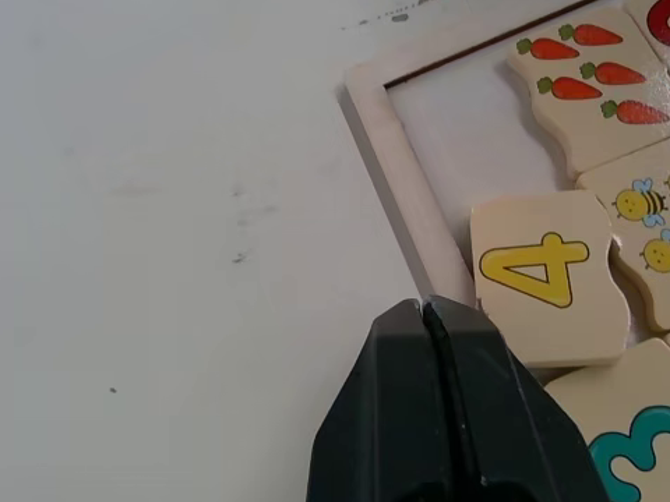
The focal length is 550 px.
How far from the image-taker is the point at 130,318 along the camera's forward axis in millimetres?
129

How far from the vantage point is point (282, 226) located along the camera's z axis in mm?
128

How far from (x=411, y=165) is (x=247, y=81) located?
0.05 meters

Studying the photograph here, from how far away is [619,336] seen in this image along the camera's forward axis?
4.01 inches

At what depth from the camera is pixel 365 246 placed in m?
0.12

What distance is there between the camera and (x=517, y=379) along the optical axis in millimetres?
70

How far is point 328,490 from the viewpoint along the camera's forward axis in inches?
2.39

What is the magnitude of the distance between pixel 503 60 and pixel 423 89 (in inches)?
0.78

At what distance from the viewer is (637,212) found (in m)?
0.11

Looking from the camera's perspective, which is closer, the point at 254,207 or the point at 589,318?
the point at 589,318

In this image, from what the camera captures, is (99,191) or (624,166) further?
(99,191)

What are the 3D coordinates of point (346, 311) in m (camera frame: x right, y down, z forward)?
(0.003, 0.013, 0.119)

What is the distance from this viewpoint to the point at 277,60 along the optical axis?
14.2 centimetres

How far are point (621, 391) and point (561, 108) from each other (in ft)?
0.20

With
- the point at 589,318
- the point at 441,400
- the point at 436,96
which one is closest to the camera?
the point at 441,400

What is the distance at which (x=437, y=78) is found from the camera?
13.1 centimetres

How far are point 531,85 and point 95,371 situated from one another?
0.12 metres

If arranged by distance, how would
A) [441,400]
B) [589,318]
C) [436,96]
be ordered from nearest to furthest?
[441,400] → [589,318] → [436,96]

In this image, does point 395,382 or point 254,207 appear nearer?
point 395,382

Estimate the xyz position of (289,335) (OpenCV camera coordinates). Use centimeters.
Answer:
(-1.0, 1.8, 12.0)

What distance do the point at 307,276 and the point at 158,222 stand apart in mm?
40

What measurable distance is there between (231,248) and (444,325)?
6.2cm

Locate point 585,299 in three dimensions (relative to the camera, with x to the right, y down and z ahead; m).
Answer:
(0.050, 0.010, 0.106)
